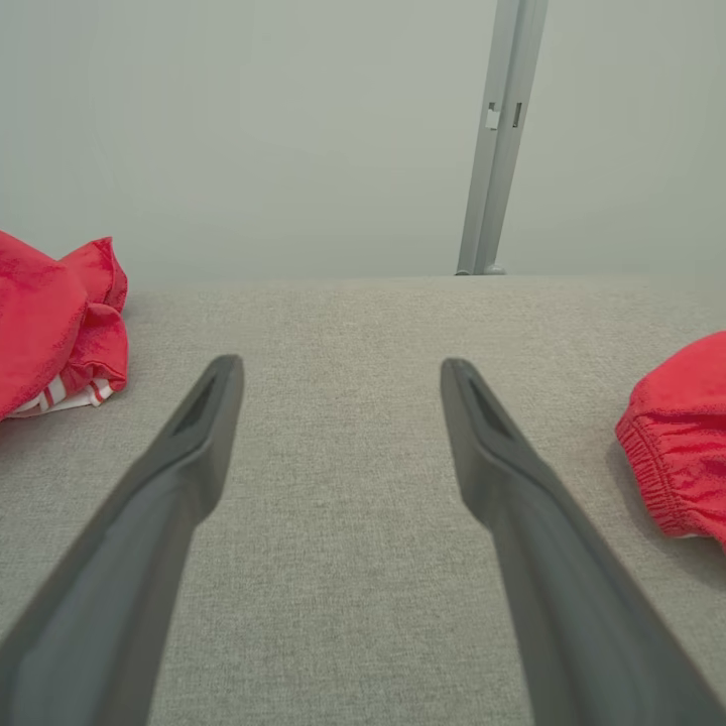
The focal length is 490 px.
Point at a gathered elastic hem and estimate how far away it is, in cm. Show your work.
Pixel: (648, 474)
Edges: (623, 416), (677, 537)
Size in the image = sqrt((677 - 623)^2 + (537 - 416)^2) = 133 px
True size: about 6.4 cm
Depth = focal length * true size / size in the image = 490 * 6.4 / 133 = 23.6 cm
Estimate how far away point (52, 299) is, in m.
0.32
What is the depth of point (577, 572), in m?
0.06
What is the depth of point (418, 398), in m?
0.33
